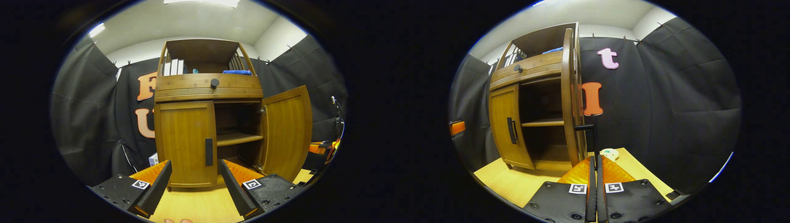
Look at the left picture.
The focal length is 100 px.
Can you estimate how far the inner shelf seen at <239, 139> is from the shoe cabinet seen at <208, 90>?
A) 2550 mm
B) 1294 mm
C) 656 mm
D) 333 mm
D
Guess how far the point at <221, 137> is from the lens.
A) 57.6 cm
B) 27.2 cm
A
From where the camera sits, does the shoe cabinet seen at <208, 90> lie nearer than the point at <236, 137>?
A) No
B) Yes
B
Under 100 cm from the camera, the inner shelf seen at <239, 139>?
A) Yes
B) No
A
